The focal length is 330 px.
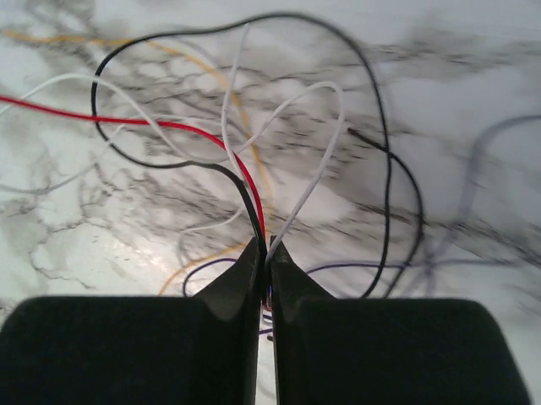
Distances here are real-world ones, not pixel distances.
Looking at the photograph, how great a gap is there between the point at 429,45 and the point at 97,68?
0.686 ft

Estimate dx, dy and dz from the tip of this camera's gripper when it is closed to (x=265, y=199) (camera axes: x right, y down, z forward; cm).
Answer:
(0.2, -2.1, 6.3)

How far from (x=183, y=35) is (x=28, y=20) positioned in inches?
4.47

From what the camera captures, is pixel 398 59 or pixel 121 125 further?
pixel 121 125

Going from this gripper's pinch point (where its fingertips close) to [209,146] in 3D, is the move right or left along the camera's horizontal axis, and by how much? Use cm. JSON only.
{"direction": "left", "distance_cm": 3.5}

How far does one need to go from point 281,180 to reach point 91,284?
6.28 inches

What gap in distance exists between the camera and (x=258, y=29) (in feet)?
0.66

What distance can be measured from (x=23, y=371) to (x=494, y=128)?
0.730 feet

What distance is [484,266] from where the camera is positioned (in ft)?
0.64

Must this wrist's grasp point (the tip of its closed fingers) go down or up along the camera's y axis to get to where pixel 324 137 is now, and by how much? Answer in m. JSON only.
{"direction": "up", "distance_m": 0.058}

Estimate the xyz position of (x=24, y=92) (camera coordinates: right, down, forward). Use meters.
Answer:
(-0.175, -0.079, 0.232)

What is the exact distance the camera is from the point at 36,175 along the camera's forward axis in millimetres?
238

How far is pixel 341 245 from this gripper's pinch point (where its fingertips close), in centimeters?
7.7

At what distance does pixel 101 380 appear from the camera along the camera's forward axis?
0.03 m

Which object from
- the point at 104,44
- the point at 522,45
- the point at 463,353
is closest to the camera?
the point at 463,353

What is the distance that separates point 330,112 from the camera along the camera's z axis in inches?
7.84

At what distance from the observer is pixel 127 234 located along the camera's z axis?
23.1 cm

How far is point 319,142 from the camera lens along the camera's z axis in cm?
20.2

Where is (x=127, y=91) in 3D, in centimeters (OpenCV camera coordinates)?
(-9.6, -7.5, 21.9)

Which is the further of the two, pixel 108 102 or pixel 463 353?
pixel 108 102

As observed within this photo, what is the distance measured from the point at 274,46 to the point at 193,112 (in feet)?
0.21

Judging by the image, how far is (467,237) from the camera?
19.5 centimetres

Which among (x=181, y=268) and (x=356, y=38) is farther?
(x=181, y=268)

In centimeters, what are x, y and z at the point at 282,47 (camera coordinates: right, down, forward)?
(0.6, -9.5, 19.9)

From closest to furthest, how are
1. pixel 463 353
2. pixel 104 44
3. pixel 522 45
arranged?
pixel 463 353 → pixel 522 45 → pixel 104 44

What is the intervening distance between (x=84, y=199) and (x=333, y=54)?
0.636 ft

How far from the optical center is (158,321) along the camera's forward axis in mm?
32
